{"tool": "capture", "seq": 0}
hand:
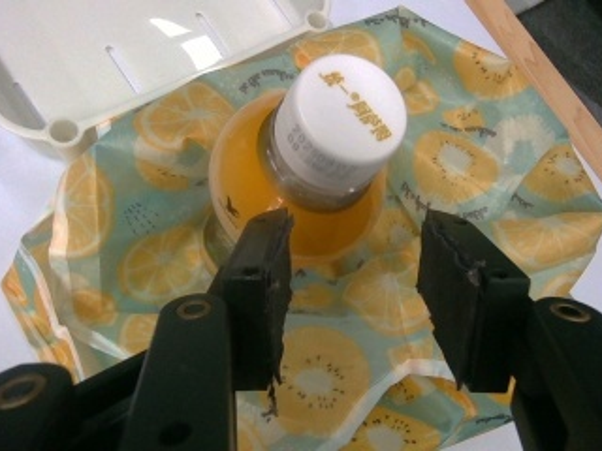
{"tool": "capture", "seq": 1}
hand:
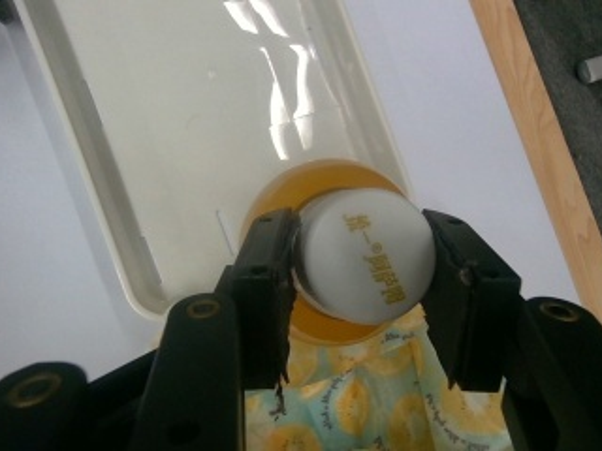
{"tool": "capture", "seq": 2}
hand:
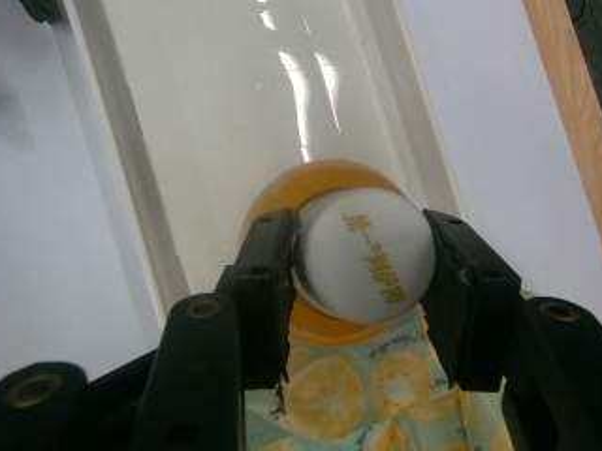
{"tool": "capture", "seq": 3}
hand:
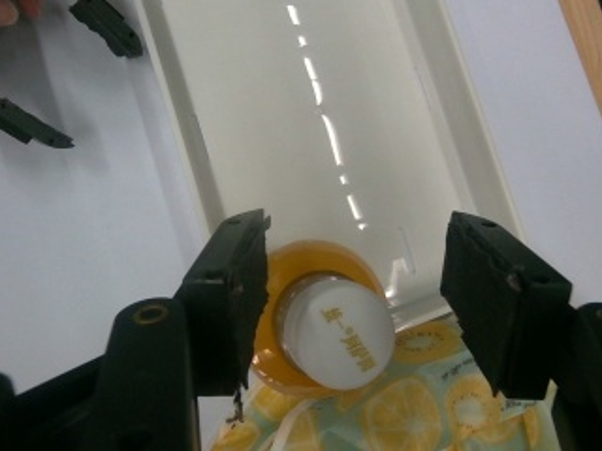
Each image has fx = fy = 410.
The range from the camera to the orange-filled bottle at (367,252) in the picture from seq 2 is 9 cm.
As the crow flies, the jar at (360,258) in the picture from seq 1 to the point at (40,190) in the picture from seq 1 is 27 cm.
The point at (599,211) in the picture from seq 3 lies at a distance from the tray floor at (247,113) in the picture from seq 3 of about 30 cm.
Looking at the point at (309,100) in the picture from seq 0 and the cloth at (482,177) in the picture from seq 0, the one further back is the cloth at (482,177) in the picture from seq 0.
